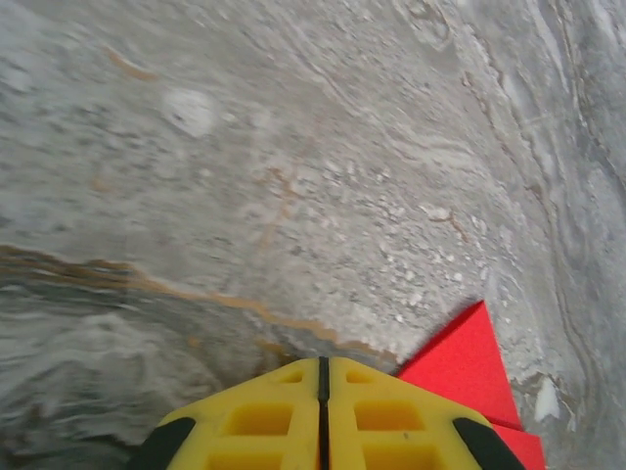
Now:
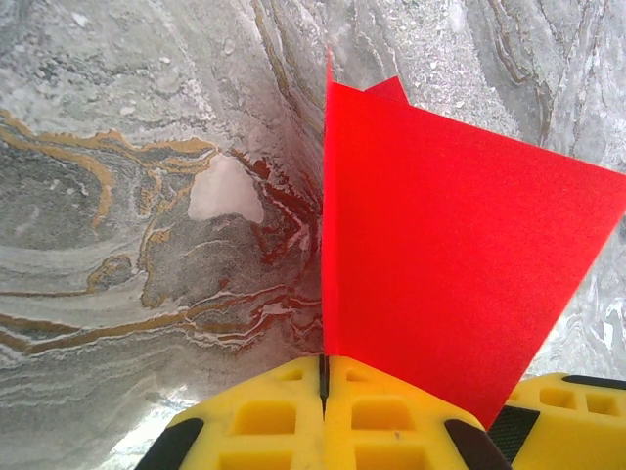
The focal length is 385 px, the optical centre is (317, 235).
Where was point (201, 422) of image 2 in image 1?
on the gripper
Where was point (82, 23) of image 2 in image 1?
[508, 322]
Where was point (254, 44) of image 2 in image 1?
[555, 306]
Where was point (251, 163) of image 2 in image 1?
[554, 379]
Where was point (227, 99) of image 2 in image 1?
[547, 344]
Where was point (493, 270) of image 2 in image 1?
out of view
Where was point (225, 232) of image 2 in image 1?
[546, 426]
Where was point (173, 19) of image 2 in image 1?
[532, 306]
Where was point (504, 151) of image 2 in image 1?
out of view
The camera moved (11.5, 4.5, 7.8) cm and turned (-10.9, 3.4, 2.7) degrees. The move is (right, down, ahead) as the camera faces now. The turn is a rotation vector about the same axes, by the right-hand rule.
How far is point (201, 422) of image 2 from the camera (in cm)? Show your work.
Same point in image 1: it moves with the camera, so can't triangulate
Estimated depth: about 6.3 cm
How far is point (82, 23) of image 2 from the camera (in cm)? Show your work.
Same point in image 1: (508, 322)
Lens distortion: small
Corrected for the turn = (508, 322) rotated by (10.9, -3.4, -2.7) degrees = (479, 238)
Parallax in x = 479 - 82 = 397 px
Pixels from centre = 479 - 317 = 162 px
Depth = (focal length * move right - pixels from centre * move ahead) / parallax = (385 * 11.5 - 162 * 7.8) / 397 = (4427.5 - 1263.6) / 397 = 3163.9 / 397 = 8.0 cm
